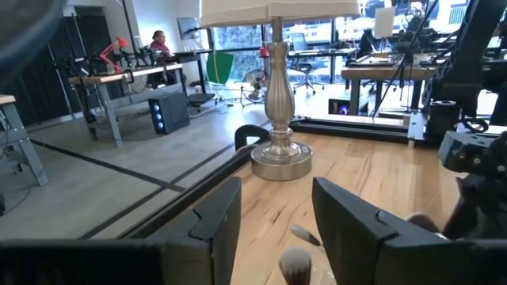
**right shift needed to reach the lamp?**
Yes.

**How far must the end effector move forward until its tips are level with the lamp?**
36.3 cm.

